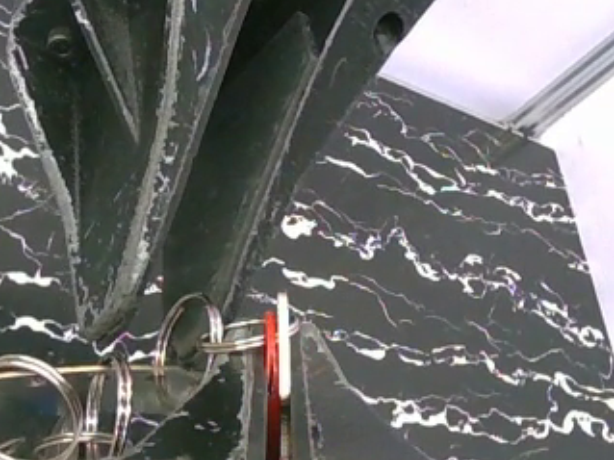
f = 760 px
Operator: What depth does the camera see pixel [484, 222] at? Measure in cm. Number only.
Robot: 82.7
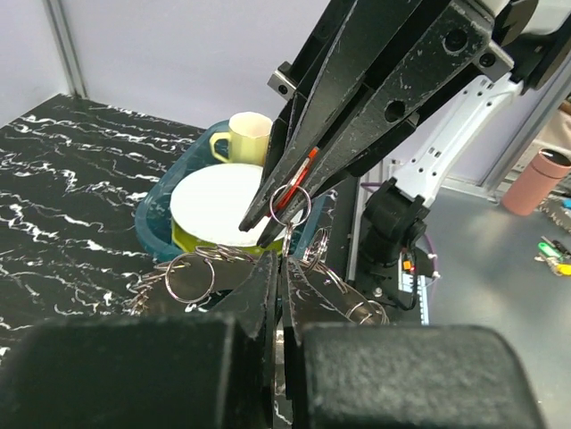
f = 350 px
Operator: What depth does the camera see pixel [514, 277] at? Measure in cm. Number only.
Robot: 61.8
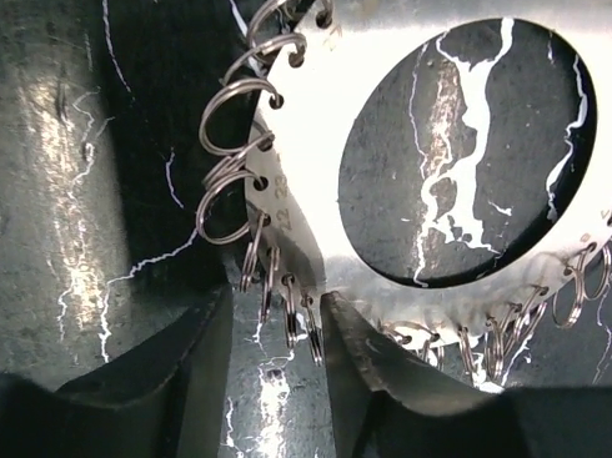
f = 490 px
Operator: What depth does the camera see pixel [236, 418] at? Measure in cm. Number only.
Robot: 17.5
